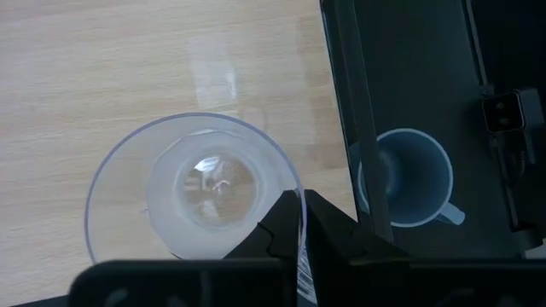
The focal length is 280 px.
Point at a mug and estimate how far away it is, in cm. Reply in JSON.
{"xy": [418, 169], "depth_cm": 27.9}
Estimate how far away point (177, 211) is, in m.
0.164
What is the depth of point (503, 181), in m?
0.335
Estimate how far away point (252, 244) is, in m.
0.064
